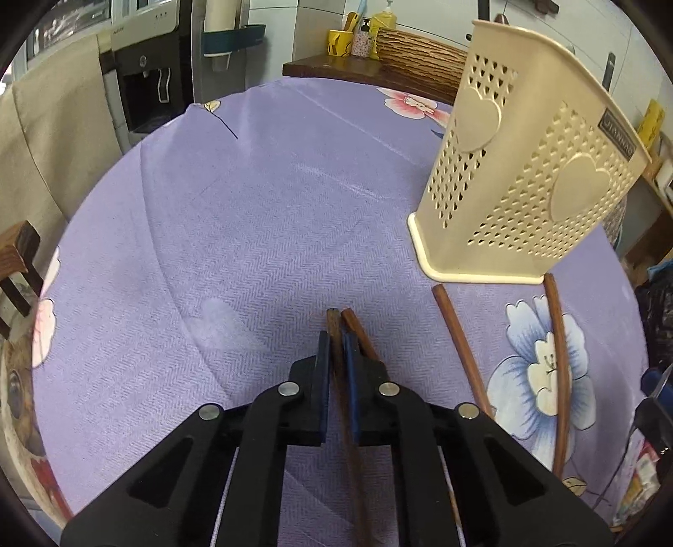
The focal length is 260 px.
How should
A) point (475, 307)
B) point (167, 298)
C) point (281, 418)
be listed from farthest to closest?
point (475, 307)
point (167, 298)
point (281, 418)

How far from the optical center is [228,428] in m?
0.064

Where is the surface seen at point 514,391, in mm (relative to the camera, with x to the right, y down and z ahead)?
(112, 75, 121)

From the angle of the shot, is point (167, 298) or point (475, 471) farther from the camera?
point (167, 298)

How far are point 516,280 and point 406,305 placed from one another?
10.4 centimetres

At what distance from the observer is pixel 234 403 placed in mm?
104

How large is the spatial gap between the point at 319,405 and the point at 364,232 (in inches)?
4.93

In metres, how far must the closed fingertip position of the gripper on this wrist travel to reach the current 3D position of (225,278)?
0.072

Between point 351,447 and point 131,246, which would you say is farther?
point 131,246

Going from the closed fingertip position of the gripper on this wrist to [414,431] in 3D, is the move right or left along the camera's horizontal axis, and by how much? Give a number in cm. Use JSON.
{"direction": "right", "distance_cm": 2.1}

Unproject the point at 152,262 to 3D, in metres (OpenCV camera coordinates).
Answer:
(-0.120, -0.006, 0.137)

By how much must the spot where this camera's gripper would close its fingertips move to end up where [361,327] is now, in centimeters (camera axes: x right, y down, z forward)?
(1.3, -0.6, 0.3)

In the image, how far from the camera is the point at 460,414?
0.207 ft

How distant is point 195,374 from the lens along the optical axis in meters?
0.108

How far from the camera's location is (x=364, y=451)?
0.326 ft

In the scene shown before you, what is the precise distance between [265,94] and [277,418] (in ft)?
1.272

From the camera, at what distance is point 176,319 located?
0.121 meters

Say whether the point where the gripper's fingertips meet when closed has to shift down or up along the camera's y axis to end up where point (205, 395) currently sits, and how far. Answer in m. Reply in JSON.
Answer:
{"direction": "down", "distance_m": 0.025}

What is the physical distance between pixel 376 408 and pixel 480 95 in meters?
0.141

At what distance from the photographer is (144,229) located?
150mm

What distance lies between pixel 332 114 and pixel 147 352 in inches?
12.41

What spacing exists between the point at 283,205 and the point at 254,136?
0.117 m

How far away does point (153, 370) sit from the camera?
10.3 centimetres

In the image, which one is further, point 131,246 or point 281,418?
point 131,246

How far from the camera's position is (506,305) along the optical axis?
15.8 centimetres

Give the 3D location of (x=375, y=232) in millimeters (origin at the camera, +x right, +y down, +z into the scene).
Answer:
(27, -28, 177)

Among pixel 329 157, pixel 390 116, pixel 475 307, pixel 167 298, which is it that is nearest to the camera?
pixel 167 298
